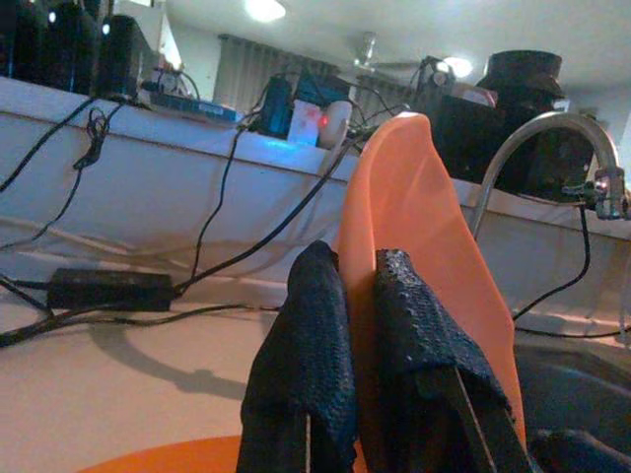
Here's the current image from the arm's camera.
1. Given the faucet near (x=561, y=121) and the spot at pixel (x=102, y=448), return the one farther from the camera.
the faucet near (x=561, y=121)
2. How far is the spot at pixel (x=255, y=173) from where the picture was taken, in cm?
52.9 centimeters
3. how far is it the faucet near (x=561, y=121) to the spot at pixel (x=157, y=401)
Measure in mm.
527 millimeters
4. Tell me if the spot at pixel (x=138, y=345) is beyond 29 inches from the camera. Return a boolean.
false
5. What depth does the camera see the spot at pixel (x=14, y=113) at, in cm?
43.9 centimeters
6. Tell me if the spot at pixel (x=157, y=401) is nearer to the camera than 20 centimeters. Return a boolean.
false
